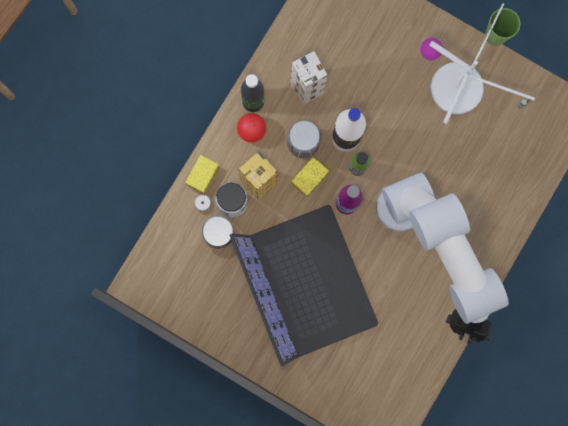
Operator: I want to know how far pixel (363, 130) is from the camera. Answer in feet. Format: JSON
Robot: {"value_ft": 8.7}
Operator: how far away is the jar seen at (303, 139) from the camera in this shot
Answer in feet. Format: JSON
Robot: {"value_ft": 8.9}
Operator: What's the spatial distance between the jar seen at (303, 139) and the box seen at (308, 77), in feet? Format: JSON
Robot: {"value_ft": 0.6}
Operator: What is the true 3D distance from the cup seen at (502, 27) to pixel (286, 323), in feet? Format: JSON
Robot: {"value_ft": 3.1}
